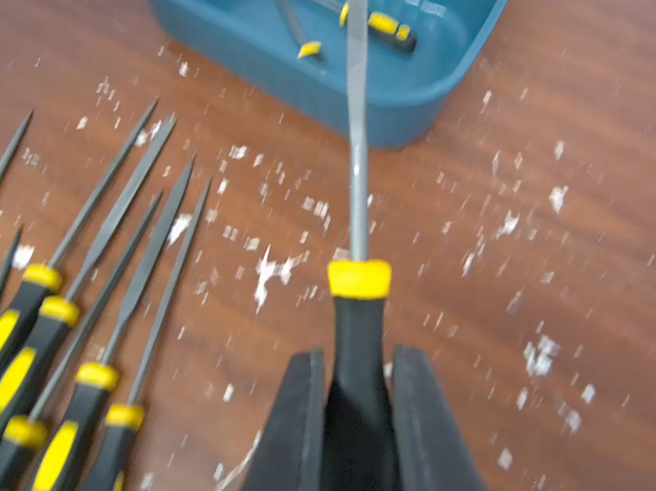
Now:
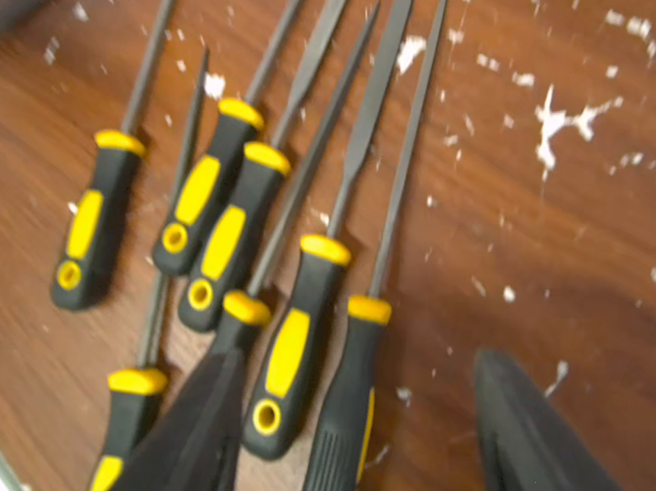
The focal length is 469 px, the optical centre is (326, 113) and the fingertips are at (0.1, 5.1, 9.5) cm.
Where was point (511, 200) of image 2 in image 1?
[236, 327]
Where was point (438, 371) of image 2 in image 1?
[175, 456]
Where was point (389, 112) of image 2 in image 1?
[159, 270]
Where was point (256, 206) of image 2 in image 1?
[45, 348]
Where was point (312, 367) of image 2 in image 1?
[73, 470]
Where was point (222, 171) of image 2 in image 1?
[19, 323]
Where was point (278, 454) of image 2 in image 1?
out of view
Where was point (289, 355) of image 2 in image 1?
[56, 460]
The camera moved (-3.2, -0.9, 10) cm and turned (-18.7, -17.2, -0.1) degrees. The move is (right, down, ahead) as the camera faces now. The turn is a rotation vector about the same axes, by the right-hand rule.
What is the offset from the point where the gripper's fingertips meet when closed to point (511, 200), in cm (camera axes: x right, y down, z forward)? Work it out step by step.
Match in image 1: (236, 327)
Lens distortion: small
Corrected for the turn = (236, 327) rotated by (18.7, 17.2, 0.1) degrees = (381, 159)
Parallax in x = 381 - 511 = -130 px
Pixels from centre = 381 - 326 = 55 px
Depth = (focal length * move right - pixels from centre * move ahead) / parallax = (469 * (-3.2) - 55 * 10) / (-130) = (-1500.8 - 550) / (-130) = -2050.8 / (-130) = 15.8 cm
Right of the camera ~ 6.2 cm
Down from the camera ~ 2.7 cm
From the fingertips = (right, down, depth) - fingertips = (6.2, 2.7, 15.8) - (0.1, 5.1, 9.5) = (6.1, -2.4, 6.3) cm
Is that point where the fingertips would close? no
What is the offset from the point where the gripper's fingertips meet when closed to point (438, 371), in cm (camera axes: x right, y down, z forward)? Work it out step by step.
Match in image 1: (175, 456)
Lens distortion: small
Corrected for the turn = (175, 456) rotated by (18.7, 17.2, 0.1) degrees = (333, 251)
Parallax in y = 251 - 371 = -120 px
Pixels from centre = 251 - 113 = 138 px
Depth = (focal length * move down - pixels from centre * move ahead) / parallax = (469 * (-0.9) - 138 * 10) / (-120) = (-422.1 - 1380) / (-120) = -1802.1 / (-120) = 15.0 cm
Right of the camera ~ 3.6 cm
Down from the camera ~ 7.7 cm
From the fingertips = (right, down, depth) - fingertips = (3.6, 7.7, 15.0) - (0.1, 5.1, 9.5) = (3.5, 2.6, 5.5) cm
Is that point where the fingertips would close? no
